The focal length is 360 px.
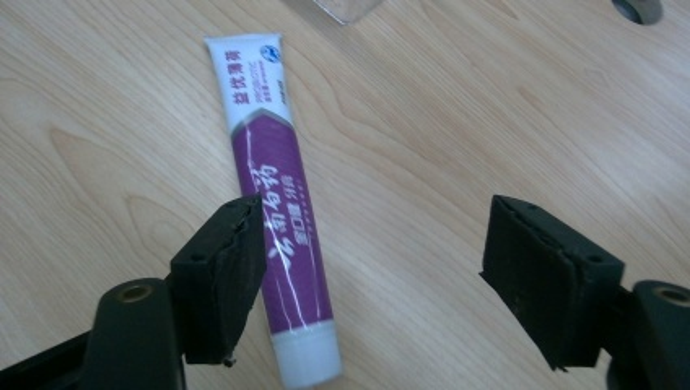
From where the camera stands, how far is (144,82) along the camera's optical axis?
7.96 inches

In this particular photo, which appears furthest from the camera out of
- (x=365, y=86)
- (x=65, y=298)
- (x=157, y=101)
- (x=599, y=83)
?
(x=599, y=83)

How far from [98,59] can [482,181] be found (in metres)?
0.238

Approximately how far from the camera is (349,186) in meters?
0.204

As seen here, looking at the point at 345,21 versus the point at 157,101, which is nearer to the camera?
the point at 157,101

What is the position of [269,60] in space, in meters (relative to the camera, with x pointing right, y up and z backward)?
(-0.044, 0.078, -0.206)

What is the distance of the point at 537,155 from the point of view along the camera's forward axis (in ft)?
0.762

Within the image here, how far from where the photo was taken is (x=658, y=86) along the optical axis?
10.64 inches

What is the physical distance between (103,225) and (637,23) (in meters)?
0.409

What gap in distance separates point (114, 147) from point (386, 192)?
15.0 centimetres

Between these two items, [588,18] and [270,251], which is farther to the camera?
[588,18]

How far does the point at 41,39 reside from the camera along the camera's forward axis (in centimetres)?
20.0

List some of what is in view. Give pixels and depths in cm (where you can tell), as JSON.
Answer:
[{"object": "container", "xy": [342, 7]}, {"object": "tube", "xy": [272, 187], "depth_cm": 17.4}]

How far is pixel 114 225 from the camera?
0.176 metres

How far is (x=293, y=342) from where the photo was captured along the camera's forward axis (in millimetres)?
156

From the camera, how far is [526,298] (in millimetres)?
81

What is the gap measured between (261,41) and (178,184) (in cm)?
9.7

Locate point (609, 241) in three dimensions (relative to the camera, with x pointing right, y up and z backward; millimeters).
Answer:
(167, -29, -221)
